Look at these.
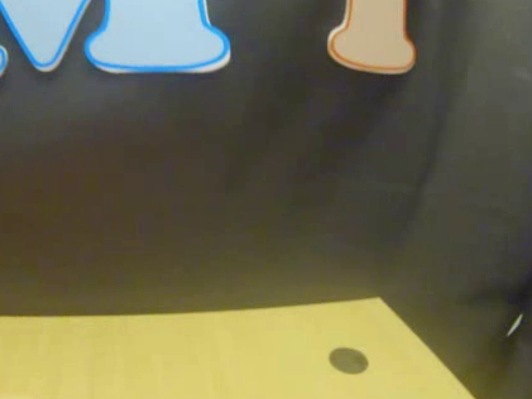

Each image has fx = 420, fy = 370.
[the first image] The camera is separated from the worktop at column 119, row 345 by 18.0 inches.
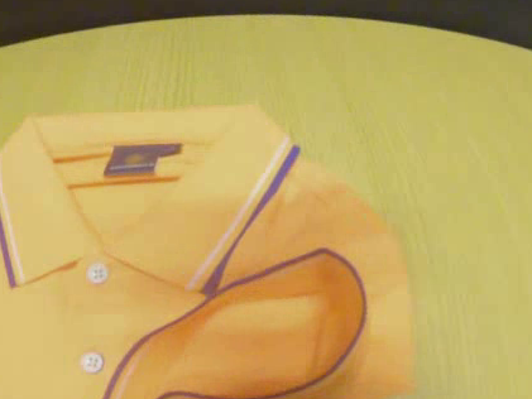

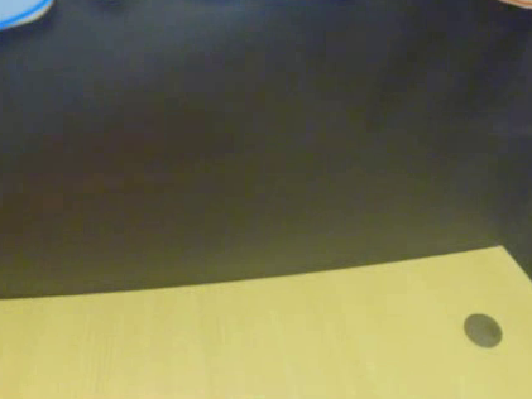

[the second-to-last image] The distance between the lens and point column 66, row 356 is 5.6 inches.
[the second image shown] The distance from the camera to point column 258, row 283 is 7.0 inches.
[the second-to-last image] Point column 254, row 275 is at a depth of 7.1 inches.
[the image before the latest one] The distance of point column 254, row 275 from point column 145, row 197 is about 3.0 inches.
